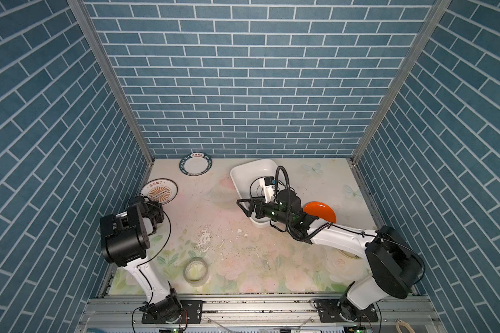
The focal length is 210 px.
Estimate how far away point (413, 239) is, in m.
0.846
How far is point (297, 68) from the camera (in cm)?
89.6
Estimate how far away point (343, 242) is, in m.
0.539
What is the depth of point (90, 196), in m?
0.785
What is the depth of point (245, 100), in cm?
99.8
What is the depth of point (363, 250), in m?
0.468
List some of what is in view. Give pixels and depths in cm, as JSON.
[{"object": "front aluminium base rail", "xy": [266, 322], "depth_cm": 74.1}]
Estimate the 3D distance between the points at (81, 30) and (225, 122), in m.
0.633
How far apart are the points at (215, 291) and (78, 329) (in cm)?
46.6
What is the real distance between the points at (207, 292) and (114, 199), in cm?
56.0
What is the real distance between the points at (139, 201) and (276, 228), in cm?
50.9
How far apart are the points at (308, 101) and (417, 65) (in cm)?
41.8
